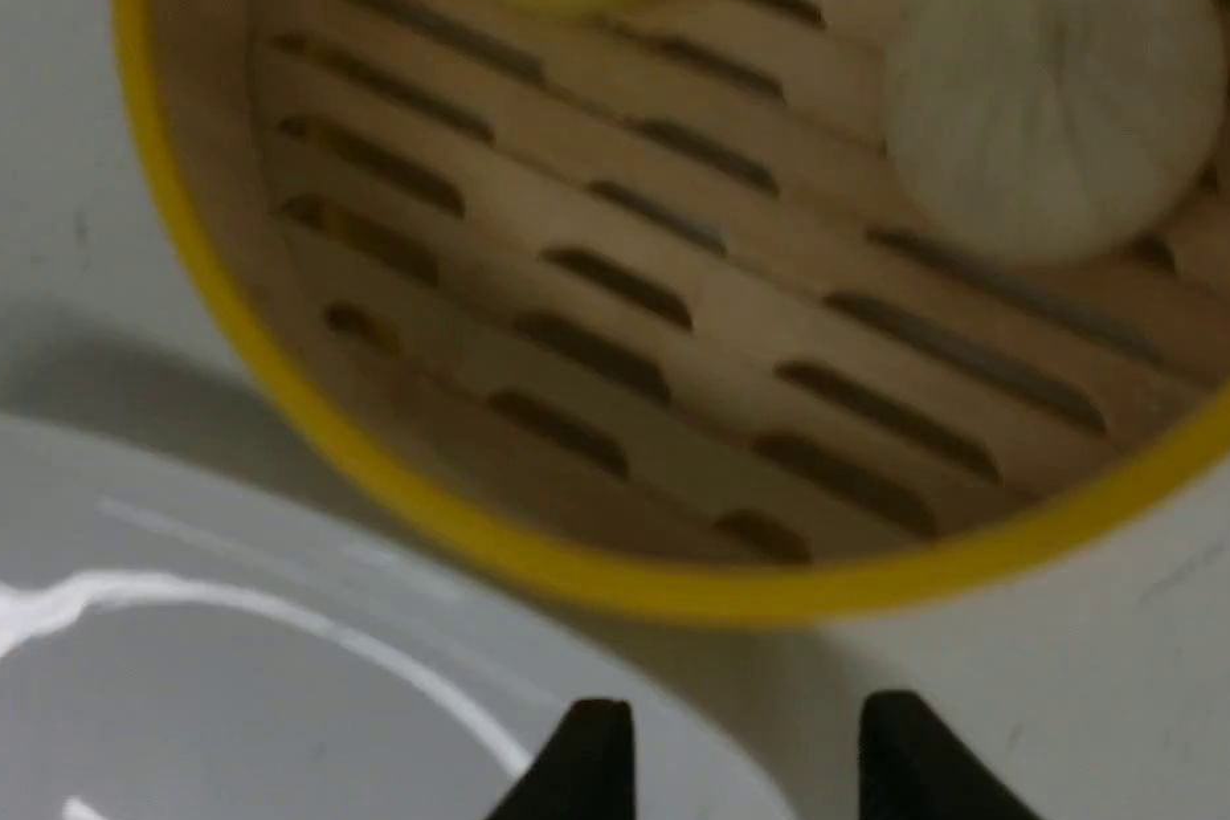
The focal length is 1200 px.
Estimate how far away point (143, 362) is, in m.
0.284
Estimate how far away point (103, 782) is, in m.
0.272
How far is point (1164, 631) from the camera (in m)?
0.230
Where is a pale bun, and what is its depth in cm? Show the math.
Pixel: (1050, 126)
Edges: (885, 121), (1220, 121)
Apparent size = 1220 - 885 = 335 px
Actual size: about 5.6 cm
Depth = focal length * actual size / apparent size = 1200 * 5.6 / 335 = 20.1 cm
